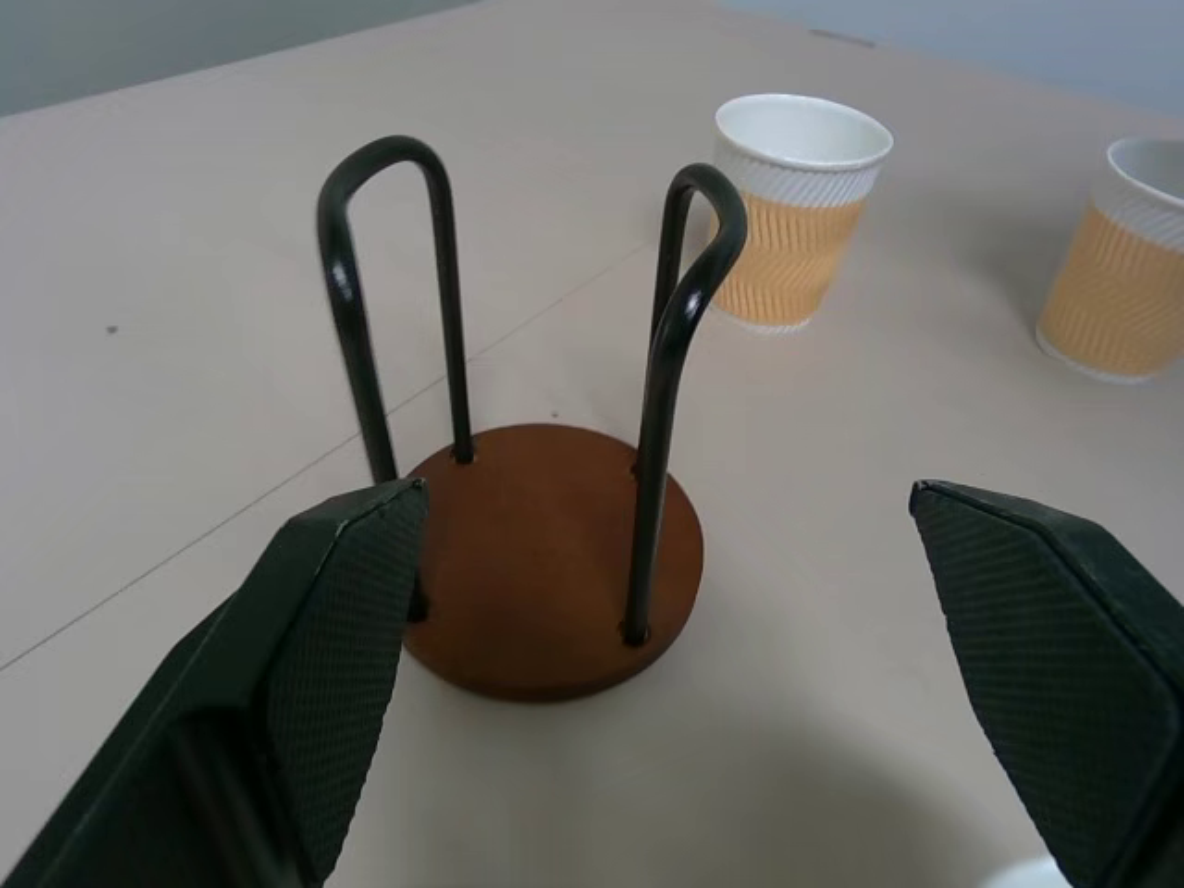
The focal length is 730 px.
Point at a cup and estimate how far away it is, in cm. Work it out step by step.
Pixel: (1112, 322)
Edge pixels: (1110, 147), (1110, 380)
Apparent span = 380 - 147 = 233 px
Real span: about 9.4 cm
Distance from the camera = focal length * real span / apparent span = 730 * 9.4 / 233 = 29.5 cm
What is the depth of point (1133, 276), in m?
0.280
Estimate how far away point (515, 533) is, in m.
0.224
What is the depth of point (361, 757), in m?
0.078
